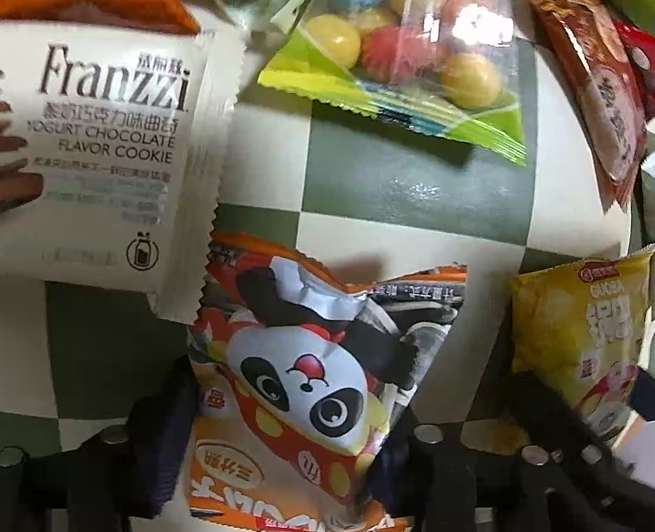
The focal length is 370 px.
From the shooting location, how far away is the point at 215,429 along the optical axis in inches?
3.51

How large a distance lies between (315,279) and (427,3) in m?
0.087

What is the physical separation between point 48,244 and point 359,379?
0.080 metres

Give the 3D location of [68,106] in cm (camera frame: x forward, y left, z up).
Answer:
(7.0, 6.2, 4.0)

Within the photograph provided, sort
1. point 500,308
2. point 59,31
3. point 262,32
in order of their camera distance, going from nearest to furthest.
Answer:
1. point 59,31
2. point 262,32
3. point 500,308

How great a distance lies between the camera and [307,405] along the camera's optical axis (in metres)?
0.079

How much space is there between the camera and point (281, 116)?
9.6 cm

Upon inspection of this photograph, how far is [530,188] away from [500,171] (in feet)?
0.054

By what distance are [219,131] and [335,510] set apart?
100 mm

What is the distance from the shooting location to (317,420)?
79 millimetres

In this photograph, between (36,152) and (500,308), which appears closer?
(36,152)

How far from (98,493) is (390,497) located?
0.059 meters

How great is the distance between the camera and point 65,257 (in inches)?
2.92

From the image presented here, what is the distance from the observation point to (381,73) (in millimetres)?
89

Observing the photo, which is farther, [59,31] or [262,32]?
[262,32]

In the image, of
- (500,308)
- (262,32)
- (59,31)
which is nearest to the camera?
(59,31)

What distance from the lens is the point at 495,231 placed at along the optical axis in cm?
11.9

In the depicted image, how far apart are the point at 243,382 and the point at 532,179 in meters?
0.118

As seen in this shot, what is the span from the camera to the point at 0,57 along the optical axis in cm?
5.7

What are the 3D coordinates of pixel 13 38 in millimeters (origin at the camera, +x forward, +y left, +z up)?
(58, 79, 62)

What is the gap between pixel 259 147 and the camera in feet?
0.314

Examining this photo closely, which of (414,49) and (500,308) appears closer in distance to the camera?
(414,49)

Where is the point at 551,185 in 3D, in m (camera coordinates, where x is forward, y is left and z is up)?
(0.122, -0.087, 0.030)
